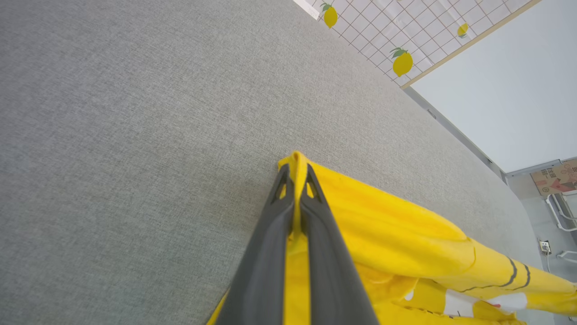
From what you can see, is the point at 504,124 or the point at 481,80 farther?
the point at 504,124

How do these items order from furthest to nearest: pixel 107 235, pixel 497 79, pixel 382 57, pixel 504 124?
pixel 504 124 > pixel 497 79 > pixel 382 57 > pixel 107 235

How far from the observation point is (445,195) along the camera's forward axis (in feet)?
1.100

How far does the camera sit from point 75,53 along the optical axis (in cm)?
16.0

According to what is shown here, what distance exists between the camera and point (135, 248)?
0.459 ft

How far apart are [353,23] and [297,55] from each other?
25.83 inches

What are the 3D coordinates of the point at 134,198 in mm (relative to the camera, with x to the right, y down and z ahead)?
(-105, 31, 147)

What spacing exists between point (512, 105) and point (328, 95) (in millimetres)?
1308

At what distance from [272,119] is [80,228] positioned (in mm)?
167

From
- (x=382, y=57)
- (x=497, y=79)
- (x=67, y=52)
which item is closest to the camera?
(x=67, y=52)

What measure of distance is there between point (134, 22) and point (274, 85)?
0.456 feet

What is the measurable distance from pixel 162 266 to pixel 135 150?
83 mm

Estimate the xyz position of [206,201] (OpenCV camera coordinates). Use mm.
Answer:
(-63, 36, 168)

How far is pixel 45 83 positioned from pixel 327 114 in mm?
248

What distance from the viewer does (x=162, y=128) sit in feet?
0.556

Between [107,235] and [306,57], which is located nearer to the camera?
[107,235]

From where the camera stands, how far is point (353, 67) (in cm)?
34.0

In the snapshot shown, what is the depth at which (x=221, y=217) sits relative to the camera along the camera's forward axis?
0.169 metres

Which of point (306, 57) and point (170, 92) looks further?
point (306, 57)

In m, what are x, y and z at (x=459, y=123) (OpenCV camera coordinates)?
(0.968, -0.171, 1.221)

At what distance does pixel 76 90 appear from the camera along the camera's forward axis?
0.152 m

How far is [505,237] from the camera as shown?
0.406 metres

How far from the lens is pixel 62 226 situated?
126 mm
